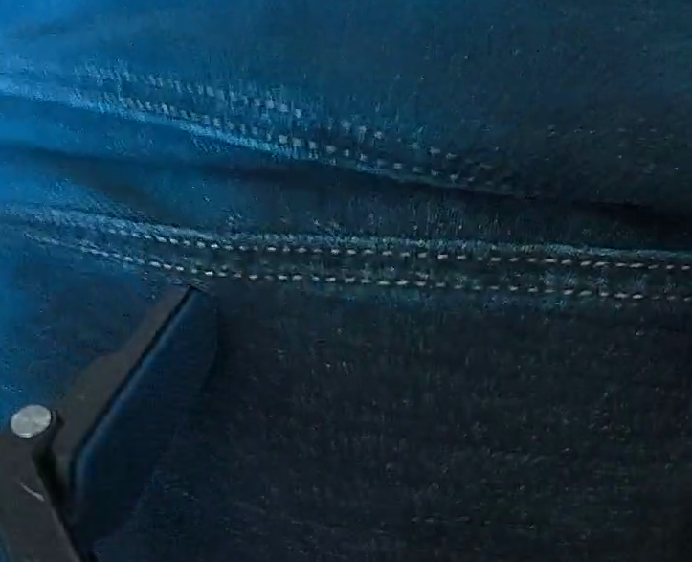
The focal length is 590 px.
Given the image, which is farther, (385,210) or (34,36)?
(34,36)

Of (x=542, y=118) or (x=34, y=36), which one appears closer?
(x=542, y=118)

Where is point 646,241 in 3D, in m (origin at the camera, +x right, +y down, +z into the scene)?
(0.059, -0.006, 0.106)

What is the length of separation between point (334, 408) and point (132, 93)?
0.10m

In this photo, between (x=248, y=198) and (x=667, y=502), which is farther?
(x=248, y=198)

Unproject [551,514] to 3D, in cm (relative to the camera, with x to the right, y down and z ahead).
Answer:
(3.4, 4.4, 9.7)

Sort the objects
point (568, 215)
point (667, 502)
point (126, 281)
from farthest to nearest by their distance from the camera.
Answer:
1. point (126, 281)
2. point (568, 215)
3. point (667, 502)

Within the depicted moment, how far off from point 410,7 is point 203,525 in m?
0.13

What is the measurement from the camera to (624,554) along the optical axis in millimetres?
90

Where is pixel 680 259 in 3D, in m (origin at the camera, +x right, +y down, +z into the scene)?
(0.064, -0.002, 0.102)

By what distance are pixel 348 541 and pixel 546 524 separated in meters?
0.04

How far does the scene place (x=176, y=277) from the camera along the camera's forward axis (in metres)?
0.13

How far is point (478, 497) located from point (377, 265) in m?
0.05

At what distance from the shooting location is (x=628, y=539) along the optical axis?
9.1 cm

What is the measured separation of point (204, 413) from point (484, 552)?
61 millimetres

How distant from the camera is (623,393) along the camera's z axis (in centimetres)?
10.0

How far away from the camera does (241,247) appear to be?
130 mm

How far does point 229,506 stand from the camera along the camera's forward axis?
112mm

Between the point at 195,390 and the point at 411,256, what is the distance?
5.1 cm

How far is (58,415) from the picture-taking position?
8.4 centimetres

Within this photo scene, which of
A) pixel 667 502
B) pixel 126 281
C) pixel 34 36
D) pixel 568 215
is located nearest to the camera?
pixel 667 502

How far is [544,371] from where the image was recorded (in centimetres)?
10.5

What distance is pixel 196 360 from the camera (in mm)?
115
